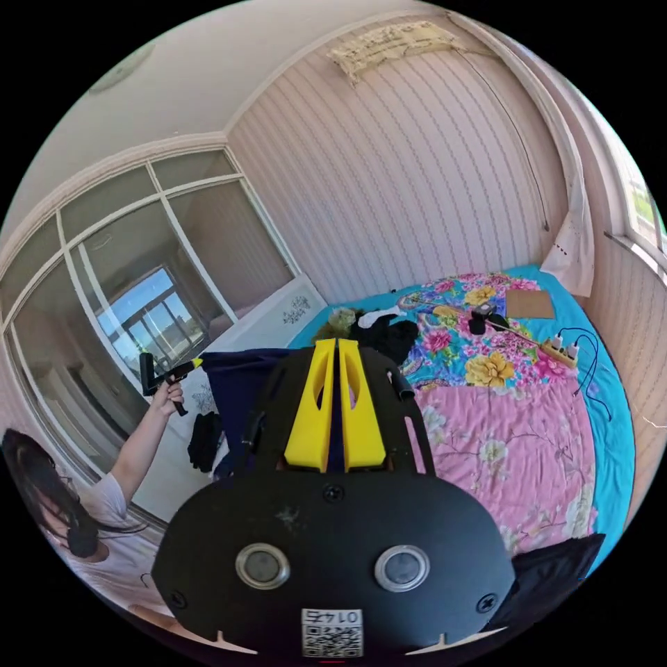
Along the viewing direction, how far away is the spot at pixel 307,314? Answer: 1.91 m
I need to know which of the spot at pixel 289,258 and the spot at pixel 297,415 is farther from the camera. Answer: the spot at pixel 289,258
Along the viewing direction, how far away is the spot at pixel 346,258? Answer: 1.68 m
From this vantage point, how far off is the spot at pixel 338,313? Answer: 1.46 m
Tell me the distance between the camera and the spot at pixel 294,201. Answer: 1.49 m
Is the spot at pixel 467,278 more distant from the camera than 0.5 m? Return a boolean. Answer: true
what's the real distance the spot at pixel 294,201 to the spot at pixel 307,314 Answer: 1.08 m
